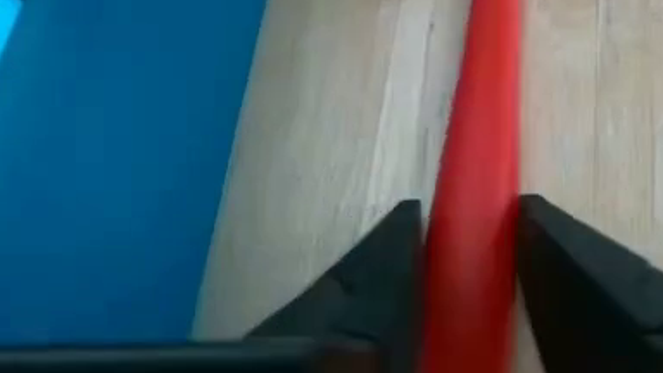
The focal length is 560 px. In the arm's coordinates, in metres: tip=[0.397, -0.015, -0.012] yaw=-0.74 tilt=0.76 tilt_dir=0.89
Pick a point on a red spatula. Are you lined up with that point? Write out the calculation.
Red spatula: pixel (480, 63)
Going straight down, the gripper lands at: (463, 217)
Offset right in the image ≈ 0.003 m
Offset up in the image ≈ 0.026 m
Image right, in the arm's axes = (cos(yaw), sin(yaw)) = (cos(-0.74), sin(-0.74)) = (0.738, -0.674)
Image up, in the arm's axes = (-sin(yaw), cos(yaw)) = (0.674, 0.738)
Move = offset right × image right + offset up × image up = 0.003 × (0.738, -0.674) + 0.026 × (0.674, 0.738) = (0.020, 0.017) m
Goal = tip + move = (0.397, -0.015) + (0.020, 0.017) = (0.417, 0.002) m
Length of the move = √(0.020² + 0.017²) = 0.026 m
Lined up (within 0.02 m)? 0.026 ≥ 0.02, so no
